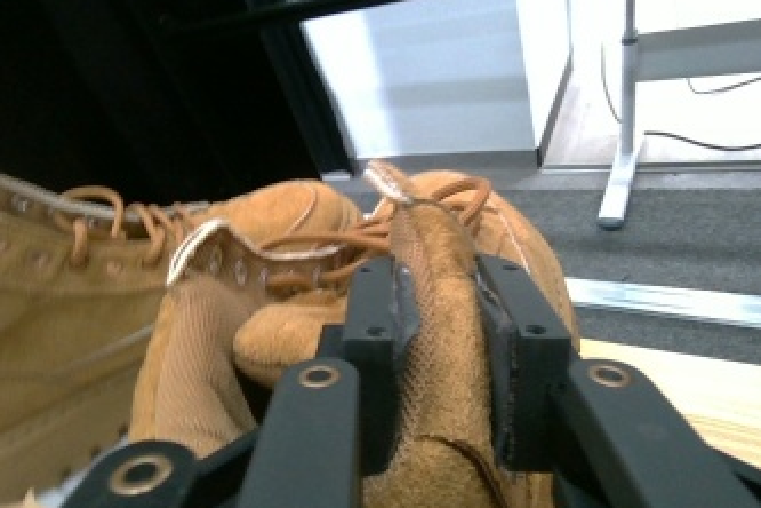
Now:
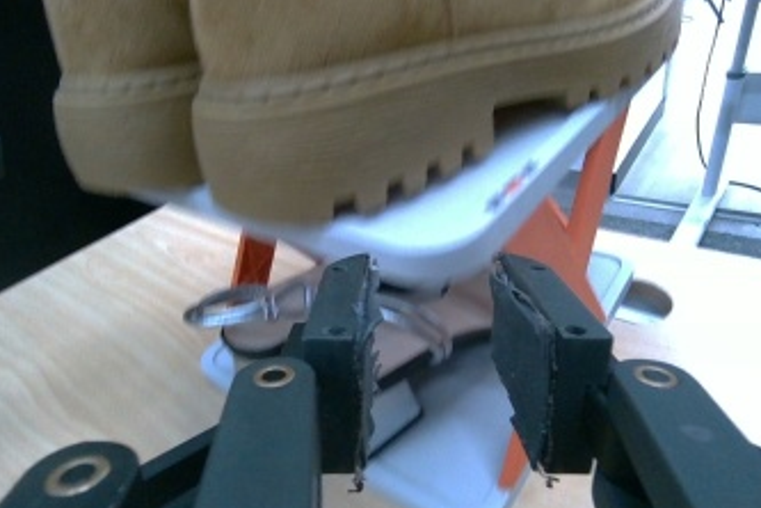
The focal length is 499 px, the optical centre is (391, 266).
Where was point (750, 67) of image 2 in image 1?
[641, 29]
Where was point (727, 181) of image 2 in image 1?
[643, 133]
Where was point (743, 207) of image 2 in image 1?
[660, 157]
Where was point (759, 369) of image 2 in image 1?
hidden
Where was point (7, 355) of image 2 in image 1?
out of view
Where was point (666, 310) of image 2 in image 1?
hidden
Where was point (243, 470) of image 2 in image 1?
on the gripper
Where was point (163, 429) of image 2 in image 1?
out of view
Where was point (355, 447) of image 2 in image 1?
on the gripper
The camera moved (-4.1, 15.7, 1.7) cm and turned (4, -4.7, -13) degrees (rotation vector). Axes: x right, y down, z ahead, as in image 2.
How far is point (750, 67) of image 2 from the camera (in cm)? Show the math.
Match in image 1: (641, 29)
Lens distortion: small
With the camera's turn undone = (641, 29) rotated by (-4, 4.7, 13) degrees = (732, 127)
Disparity in y = 127 - 67 = 60 px
Pixels from centre = 127 - 266 = -139 px
Depth = (focal length * move down - pixels from centre * move ahead) / disparity = (499 * 15.7 - (-139) * 1.7) / 60 = (7834.3 - (-236.3)) / 60 = 8070.6 / 60 = 134.5 cm
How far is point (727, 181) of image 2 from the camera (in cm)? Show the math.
Match in image 1: (643, 133)
Lens distortion: small
With the camera's turn undone = (643, 133) rotated by (-4, 4.7, 13) degrees = (714, 230)
Disparity in y = 230 - 181 = 49 px
Pixels from centre = 230 - 266 = -36 px
Depth = (focal length * move down - pixels from centre * move ahead) / disparity = (499 * 15.7 - (-36) * 1.7) / 49 = (7834.3 - (-61.2)) / 49 = 7895.5 / 49 = 161.1 cm
